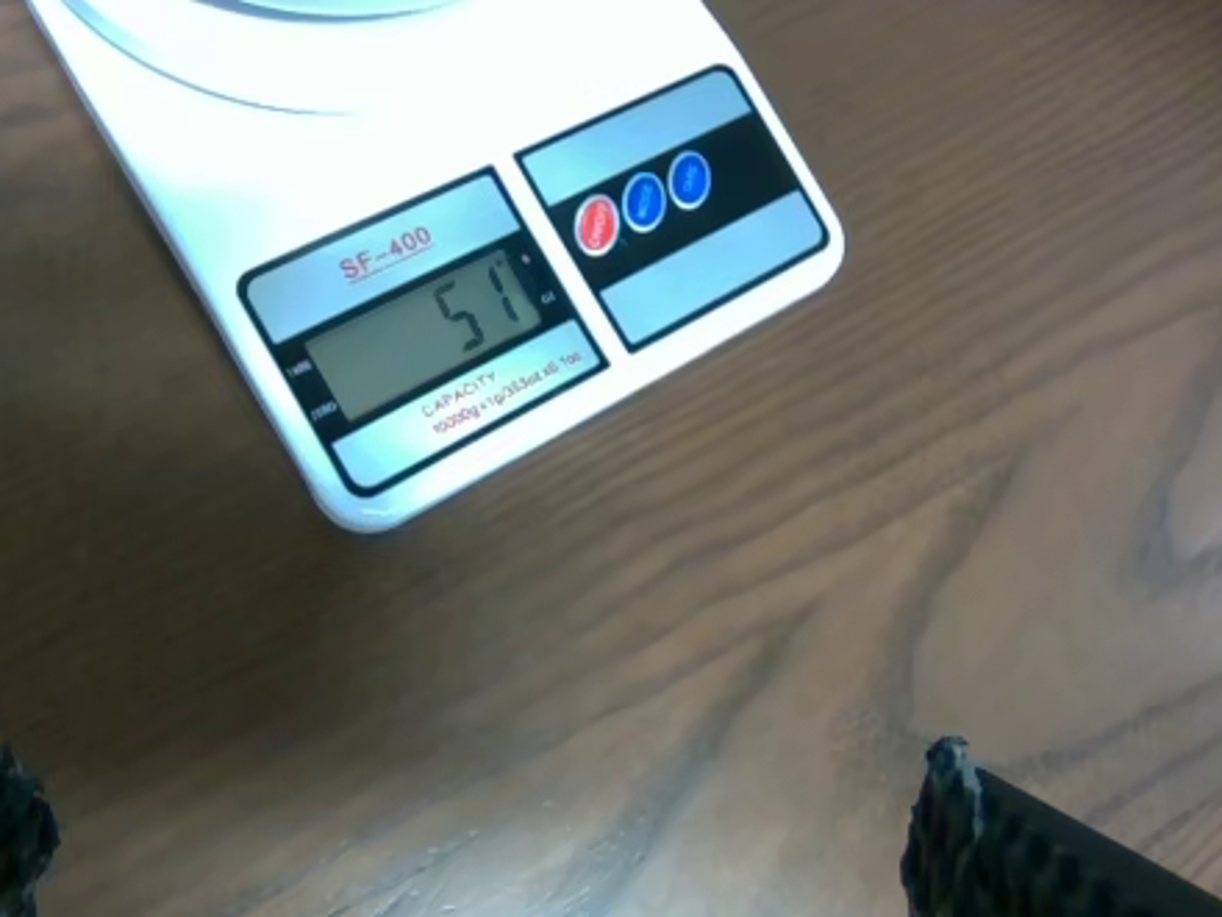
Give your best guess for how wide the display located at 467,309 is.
I'd say 1.9 centimeters.
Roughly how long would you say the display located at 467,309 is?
About 5.1 centimeters, I think.
